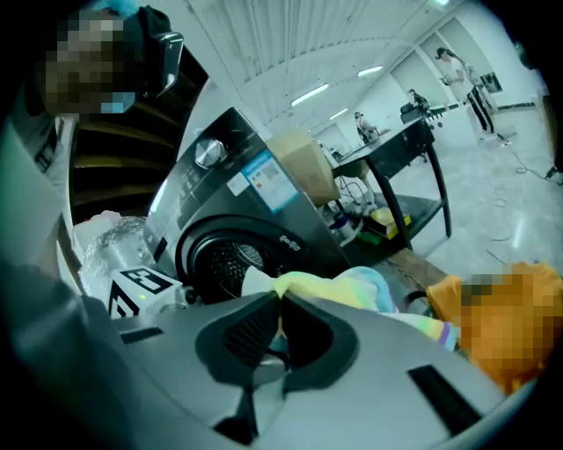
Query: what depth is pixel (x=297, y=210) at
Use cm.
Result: 26.1
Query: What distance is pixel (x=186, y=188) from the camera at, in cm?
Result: 25.9
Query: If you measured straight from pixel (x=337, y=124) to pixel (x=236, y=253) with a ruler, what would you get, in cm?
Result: 557.4
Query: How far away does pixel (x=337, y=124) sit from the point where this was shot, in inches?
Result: 157.9
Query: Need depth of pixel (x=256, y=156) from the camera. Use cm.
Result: 23.6
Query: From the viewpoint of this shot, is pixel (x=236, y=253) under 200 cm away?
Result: yep
